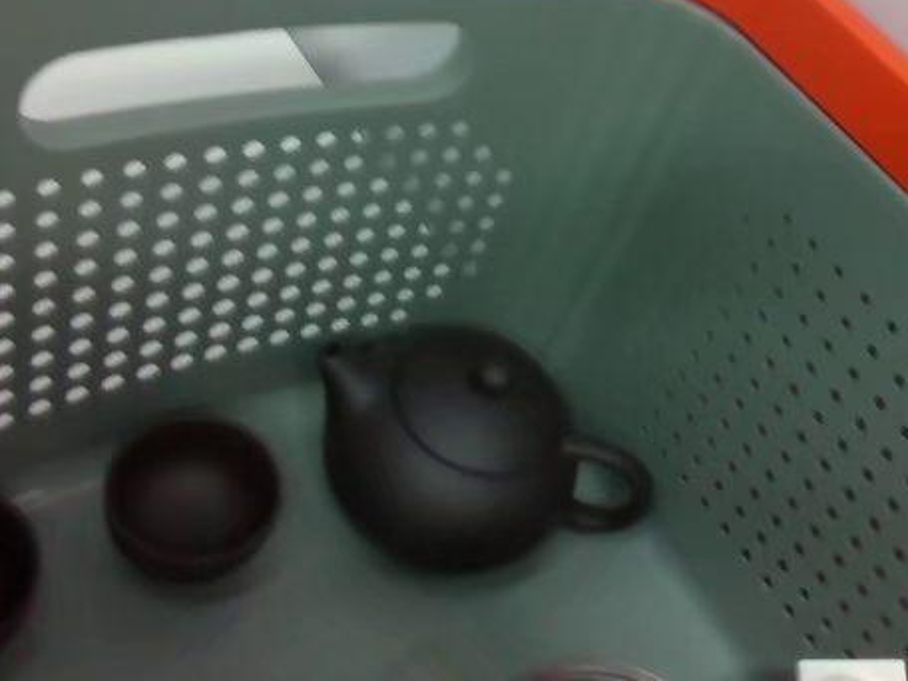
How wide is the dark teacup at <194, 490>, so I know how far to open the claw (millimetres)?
47 millimetres

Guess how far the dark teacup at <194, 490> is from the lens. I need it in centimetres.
35.6 centimetres

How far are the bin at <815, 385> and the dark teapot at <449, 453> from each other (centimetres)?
10.7 centimetres

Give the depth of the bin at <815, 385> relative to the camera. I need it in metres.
0.340 metres

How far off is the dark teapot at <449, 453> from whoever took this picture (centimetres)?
35.0 centimetres

